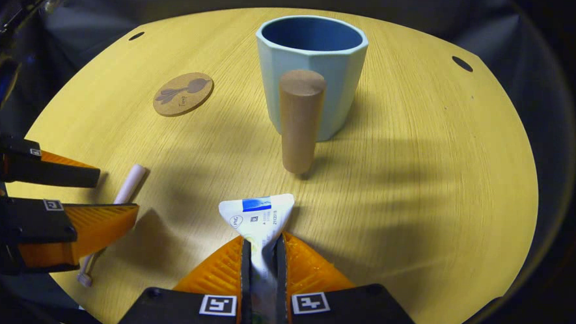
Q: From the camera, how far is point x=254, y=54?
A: ~26.7 cm
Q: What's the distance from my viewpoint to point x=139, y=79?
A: ~25.9 cm
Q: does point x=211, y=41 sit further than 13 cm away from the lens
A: yes
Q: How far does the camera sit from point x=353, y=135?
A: ~19.1 cm
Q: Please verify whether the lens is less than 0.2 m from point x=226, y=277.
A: yes
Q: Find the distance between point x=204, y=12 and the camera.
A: ~42.5 cm
